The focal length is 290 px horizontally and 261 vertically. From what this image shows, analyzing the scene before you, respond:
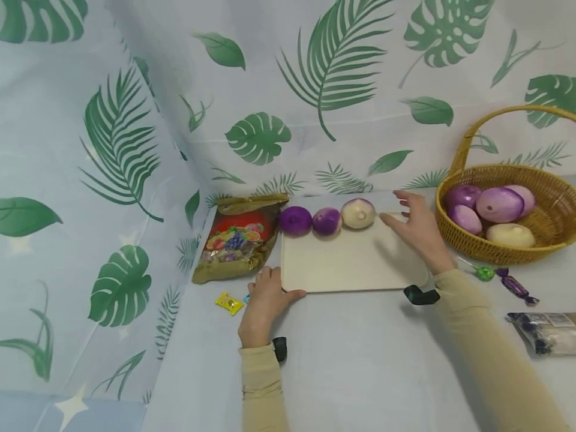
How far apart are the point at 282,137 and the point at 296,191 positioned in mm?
192

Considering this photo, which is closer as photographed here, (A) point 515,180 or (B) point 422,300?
(B) point 422,300

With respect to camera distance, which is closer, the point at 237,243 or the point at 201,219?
the point at 237,243

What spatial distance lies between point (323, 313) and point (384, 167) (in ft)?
1.32

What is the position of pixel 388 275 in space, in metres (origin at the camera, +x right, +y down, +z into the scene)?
(0.207, 0.137, 0.601)

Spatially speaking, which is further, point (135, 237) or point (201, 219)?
point (201, 219)

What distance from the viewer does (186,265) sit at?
0.70 meters

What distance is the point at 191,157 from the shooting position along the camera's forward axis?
699mm

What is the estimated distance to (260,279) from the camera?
59.9cm

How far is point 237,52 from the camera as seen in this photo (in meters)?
0.49

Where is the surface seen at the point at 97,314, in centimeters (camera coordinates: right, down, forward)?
(-26.5, 15.2, 39.8)

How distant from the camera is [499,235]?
55.9cm

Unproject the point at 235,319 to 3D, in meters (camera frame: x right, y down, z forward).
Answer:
(-0.111, 0.244, 0.612)

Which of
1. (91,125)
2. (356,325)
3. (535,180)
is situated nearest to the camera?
(91,125)

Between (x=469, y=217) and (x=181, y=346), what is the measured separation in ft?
2.14

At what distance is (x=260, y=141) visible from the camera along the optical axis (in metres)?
0.65

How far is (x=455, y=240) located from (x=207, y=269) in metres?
0.54

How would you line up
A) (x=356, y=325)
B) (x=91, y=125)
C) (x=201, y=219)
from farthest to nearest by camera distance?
(x=201, y=219)
(x=356, y=325)
(x=91, y=125)

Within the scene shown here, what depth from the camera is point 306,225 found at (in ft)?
2.24

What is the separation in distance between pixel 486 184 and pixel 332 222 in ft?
1.28

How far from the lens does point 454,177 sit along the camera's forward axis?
2.183ft

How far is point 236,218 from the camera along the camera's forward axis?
73.2 centimetres

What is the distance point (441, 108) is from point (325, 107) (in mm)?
217
